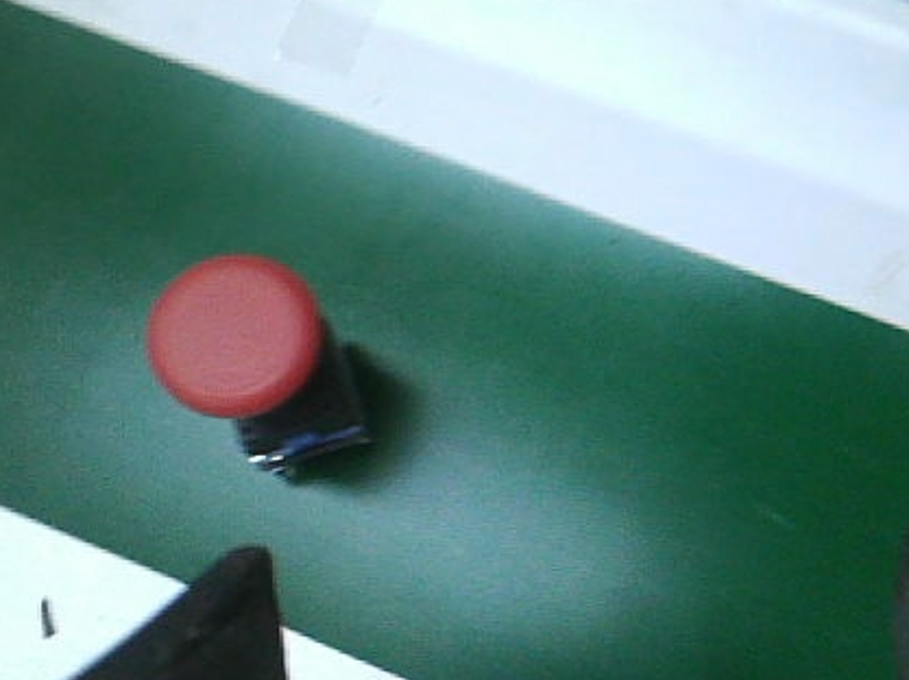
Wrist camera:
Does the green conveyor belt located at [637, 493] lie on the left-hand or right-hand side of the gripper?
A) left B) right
B
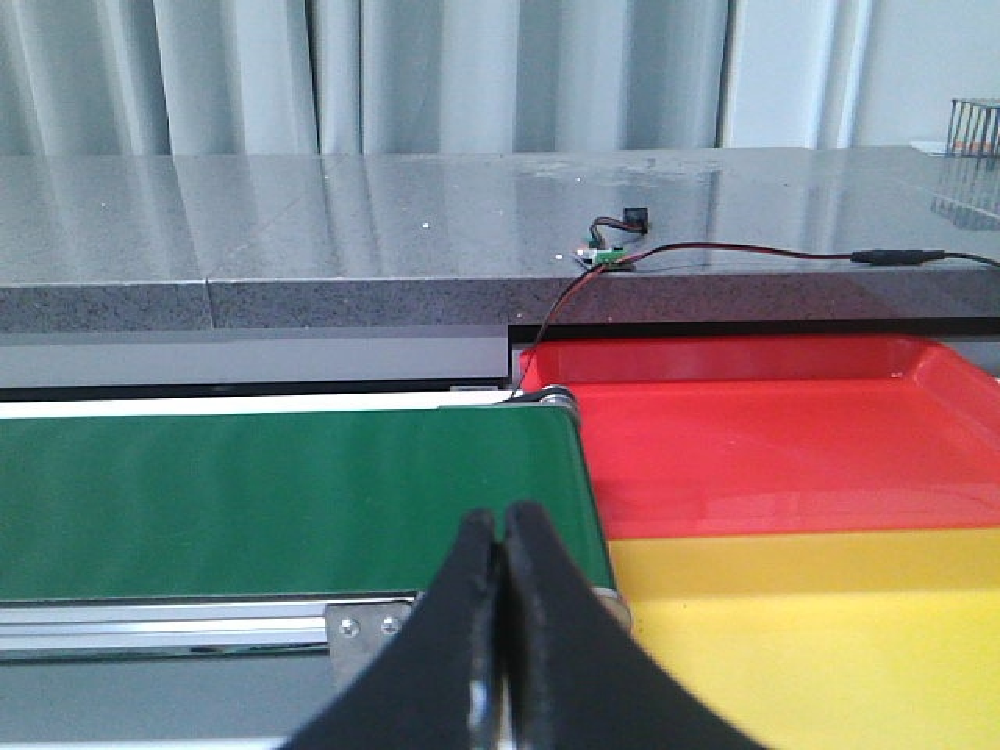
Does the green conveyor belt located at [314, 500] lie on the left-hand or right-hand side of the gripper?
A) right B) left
B
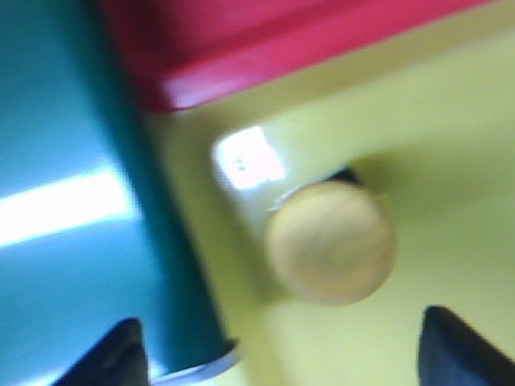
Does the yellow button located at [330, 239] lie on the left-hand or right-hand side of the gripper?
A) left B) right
B
